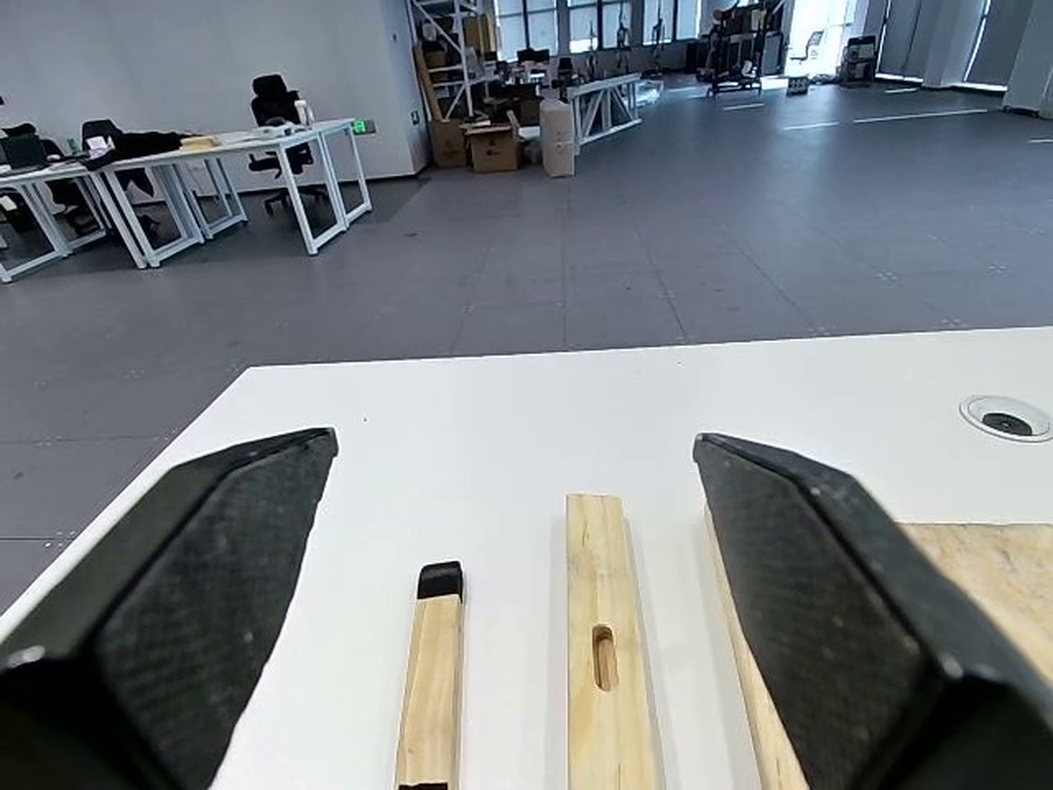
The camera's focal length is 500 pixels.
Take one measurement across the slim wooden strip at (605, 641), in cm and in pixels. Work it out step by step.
True size ~ 3.6 cm
Endpoints: (568, 643), (642, 640)
Size in the image = sqrt((642 - 568)**2 + (643 - 640)**2) = 74 px
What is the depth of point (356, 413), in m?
0.456
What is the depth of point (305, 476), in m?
0.086
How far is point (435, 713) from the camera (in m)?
0.235
